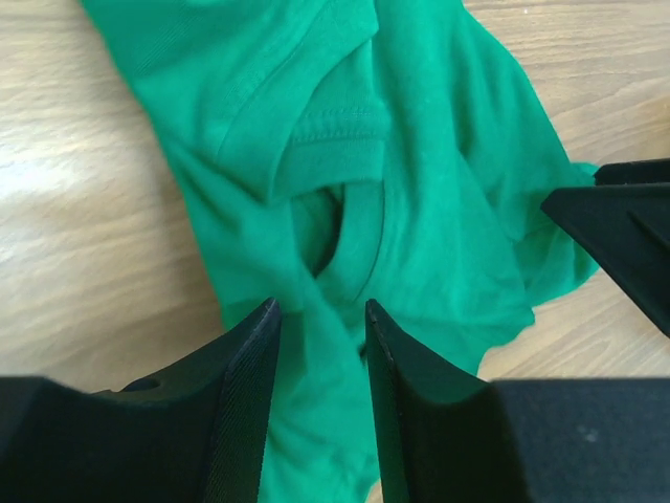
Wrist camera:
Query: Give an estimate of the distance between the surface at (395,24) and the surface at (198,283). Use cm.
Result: It's about 13.8cm.
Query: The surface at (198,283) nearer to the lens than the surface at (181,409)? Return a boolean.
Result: false
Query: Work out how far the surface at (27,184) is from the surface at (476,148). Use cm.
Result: They're about 19.0cm apart.
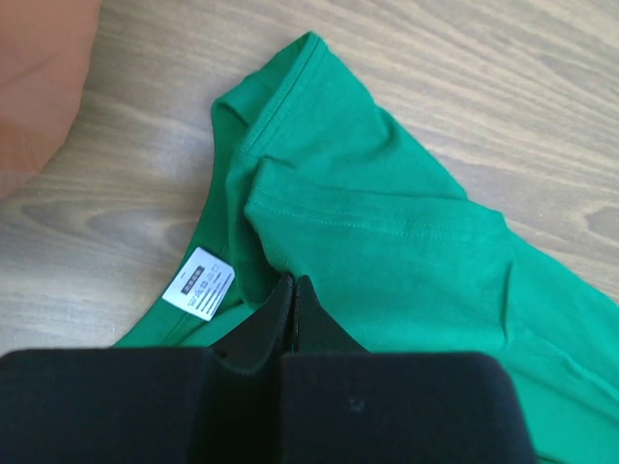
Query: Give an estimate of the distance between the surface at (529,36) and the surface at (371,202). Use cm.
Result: It's about 16.3cm.
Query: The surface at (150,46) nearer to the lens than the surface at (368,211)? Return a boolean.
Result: true
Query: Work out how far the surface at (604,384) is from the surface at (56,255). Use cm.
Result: They're about 38.4cm apart.
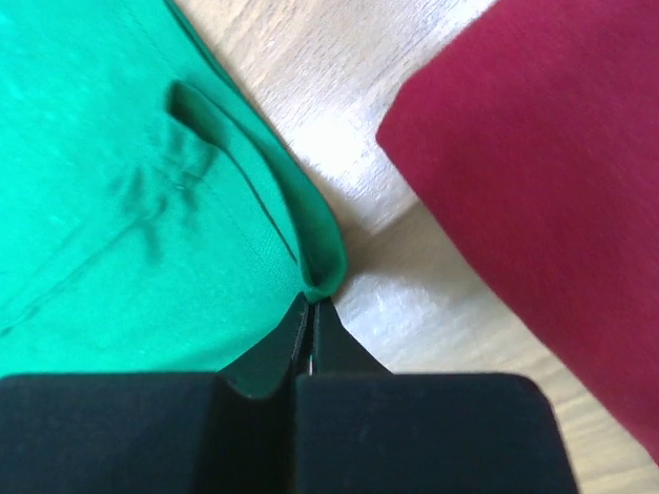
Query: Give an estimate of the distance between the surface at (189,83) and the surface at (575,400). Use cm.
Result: It's about 18.0cm.
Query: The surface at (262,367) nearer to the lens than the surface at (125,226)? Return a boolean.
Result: true
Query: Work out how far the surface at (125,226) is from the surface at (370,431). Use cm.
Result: They're about 17.1cm apart.
